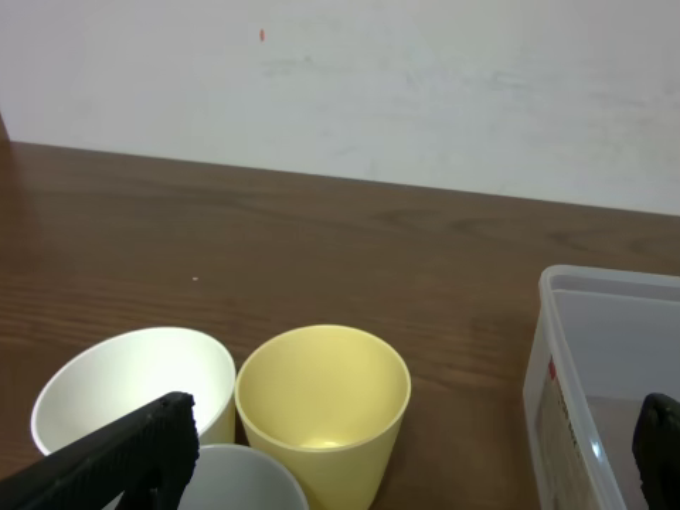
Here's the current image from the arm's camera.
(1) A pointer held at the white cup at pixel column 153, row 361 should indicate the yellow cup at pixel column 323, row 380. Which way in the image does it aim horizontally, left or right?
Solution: right
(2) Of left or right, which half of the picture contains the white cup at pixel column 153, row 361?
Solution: left
